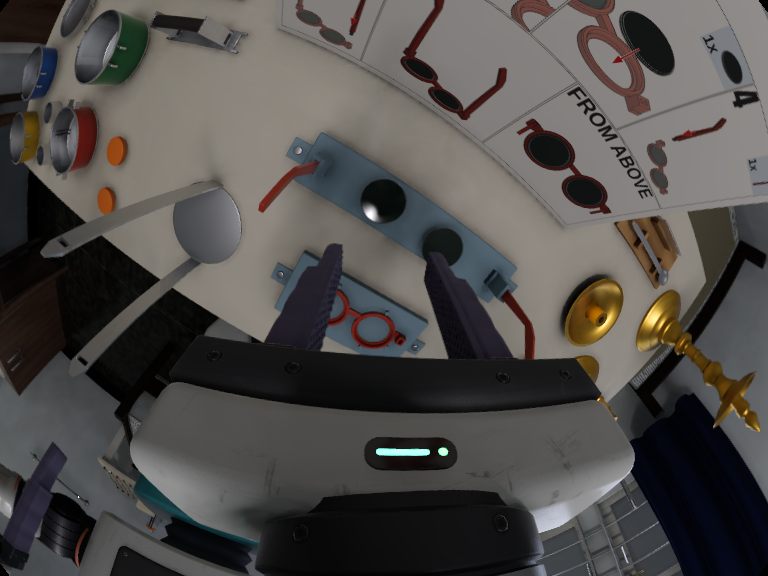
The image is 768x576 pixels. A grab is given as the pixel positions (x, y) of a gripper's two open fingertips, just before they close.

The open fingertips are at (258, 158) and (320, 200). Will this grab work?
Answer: Yes

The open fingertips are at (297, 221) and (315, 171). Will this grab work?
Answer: No

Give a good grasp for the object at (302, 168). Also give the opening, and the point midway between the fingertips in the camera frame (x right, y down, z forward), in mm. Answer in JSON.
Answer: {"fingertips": [[268, 173], [304, 188]], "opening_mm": 28, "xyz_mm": [-66, -72, 176]}

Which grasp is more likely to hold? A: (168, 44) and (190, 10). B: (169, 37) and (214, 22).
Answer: A

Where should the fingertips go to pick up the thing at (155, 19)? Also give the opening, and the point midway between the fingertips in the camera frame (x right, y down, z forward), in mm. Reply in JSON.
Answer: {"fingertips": [[184, 44], [199, 13]], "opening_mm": 40, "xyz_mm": [-209, -282, 165]}

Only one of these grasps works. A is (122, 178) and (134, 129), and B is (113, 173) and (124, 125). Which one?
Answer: B

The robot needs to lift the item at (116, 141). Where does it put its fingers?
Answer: [[119, 172], [120, 128]]

